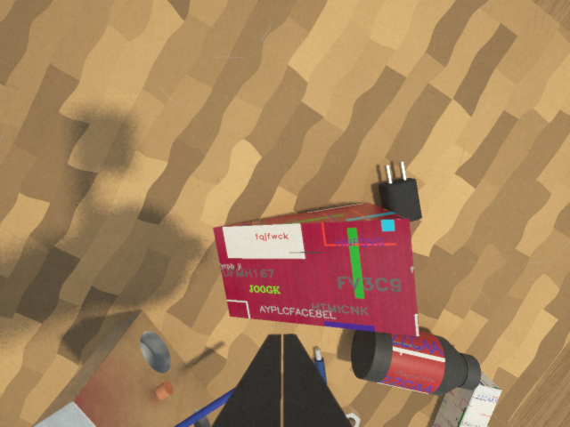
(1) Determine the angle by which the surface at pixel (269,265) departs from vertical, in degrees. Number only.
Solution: 59
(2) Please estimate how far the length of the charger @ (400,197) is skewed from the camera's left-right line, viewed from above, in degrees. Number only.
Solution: 77
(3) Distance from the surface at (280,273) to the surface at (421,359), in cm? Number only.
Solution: 14
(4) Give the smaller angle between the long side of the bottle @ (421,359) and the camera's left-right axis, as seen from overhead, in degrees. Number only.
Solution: 16
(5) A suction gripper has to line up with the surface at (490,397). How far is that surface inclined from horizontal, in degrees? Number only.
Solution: 0
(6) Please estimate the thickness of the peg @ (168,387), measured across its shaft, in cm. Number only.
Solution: 1
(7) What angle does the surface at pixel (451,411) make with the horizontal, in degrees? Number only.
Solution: 90
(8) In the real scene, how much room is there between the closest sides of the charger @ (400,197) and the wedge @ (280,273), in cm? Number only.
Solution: 1
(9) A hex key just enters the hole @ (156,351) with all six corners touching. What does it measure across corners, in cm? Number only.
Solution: 4
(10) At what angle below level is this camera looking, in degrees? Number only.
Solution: 80
